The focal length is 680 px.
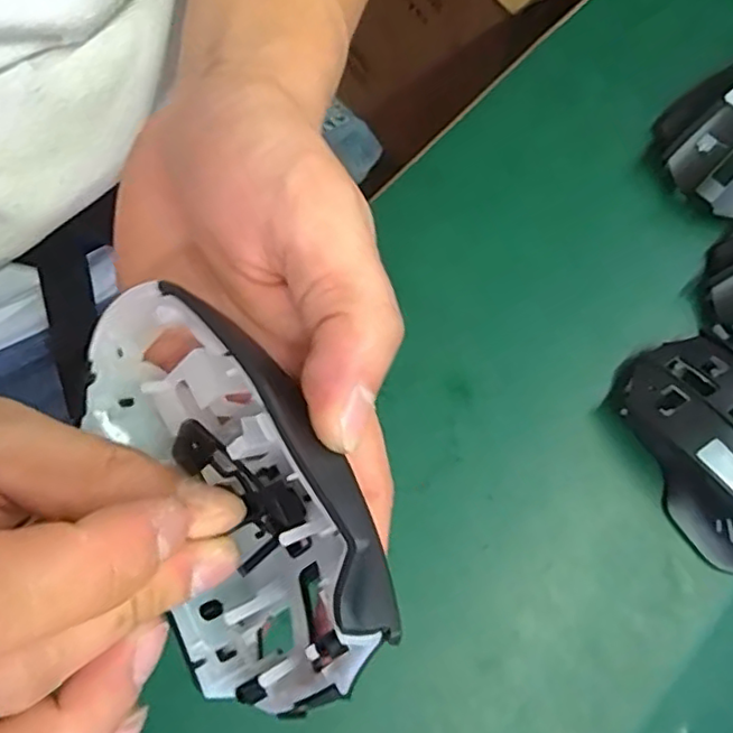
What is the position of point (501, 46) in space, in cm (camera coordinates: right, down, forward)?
(13.1, -31.2, 65.2)

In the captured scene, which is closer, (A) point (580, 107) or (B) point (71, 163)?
(B) point (71, 163)

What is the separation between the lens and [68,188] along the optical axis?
0.983 ft

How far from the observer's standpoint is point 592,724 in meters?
0.284

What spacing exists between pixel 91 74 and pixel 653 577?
0.331 m

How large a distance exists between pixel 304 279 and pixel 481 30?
595 millimetres

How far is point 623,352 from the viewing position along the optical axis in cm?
33.2

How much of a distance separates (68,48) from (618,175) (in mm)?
272

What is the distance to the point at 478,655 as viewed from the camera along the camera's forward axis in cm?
29.1

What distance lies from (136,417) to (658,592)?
0.783ft

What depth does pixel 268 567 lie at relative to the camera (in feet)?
0.641

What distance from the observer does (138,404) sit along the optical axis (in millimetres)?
202

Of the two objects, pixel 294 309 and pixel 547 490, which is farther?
pixel 547 490

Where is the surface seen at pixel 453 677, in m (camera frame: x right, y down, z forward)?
(0.037, 0.132, 0.287)

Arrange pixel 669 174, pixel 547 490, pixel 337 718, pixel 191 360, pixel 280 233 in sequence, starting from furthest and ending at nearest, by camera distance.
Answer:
pixel 669 174
pixel 547 490
pixel 337 718
pixel 191 360
pixel 280 233

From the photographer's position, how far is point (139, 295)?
184mm

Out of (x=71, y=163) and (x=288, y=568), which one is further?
(x=71, y=163)

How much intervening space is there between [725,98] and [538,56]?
10.1cm

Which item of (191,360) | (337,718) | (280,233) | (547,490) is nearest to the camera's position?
(280,233)

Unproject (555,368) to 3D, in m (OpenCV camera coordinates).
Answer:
(0.093, 0.001, 0.333)

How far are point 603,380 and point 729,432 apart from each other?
62 millimetres

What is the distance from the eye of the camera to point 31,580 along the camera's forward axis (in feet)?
0.418

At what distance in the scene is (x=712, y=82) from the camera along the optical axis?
1.180ft
